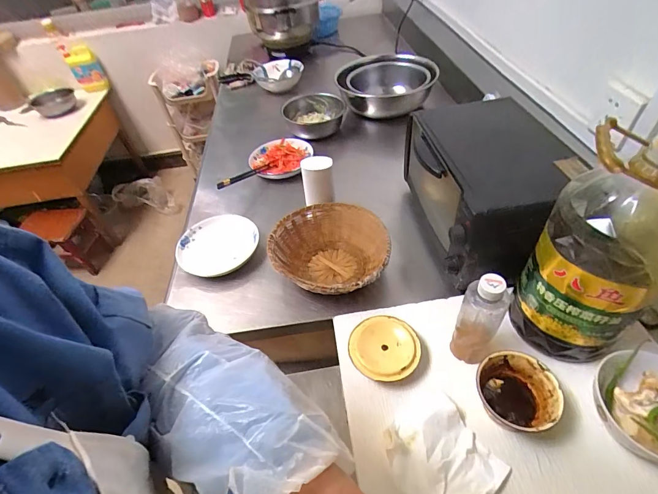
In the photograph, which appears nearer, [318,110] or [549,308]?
[549,308]

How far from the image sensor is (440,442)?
0.49 m

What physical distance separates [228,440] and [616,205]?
441 mm

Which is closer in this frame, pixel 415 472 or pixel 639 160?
pixel 639 160

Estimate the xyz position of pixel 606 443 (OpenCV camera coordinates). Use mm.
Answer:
(379, 268, 485)

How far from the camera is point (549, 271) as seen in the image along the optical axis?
48.2 cm

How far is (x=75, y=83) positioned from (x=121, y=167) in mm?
483

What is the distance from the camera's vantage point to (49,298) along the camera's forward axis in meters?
0.23

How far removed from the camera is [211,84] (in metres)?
1.71

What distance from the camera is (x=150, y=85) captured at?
1.78m

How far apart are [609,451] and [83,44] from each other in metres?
2.37

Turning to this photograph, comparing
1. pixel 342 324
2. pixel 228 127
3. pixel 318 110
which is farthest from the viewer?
pixel 228 127

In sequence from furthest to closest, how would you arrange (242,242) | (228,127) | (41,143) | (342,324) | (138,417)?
(41,143) > (228,127) > (242,242) > (342,324) > (138,417)

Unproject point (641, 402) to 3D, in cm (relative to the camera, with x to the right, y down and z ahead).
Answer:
(41.7, 20.8, 47.3)

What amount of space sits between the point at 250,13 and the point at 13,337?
1.30m

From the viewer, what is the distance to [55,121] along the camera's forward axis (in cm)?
185.2

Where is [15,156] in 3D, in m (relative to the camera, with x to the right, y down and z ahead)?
(-1.578, -0.454, 1.784)

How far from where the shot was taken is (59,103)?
1828 mm

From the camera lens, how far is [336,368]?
0.61 meters

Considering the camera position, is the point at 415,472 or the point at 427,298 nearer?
the point at 415,472

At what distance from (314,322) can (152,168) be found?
2.09m

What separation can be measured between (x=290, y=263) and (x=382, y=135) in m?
0.63

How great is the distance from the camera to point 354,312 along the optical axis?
0.67 m
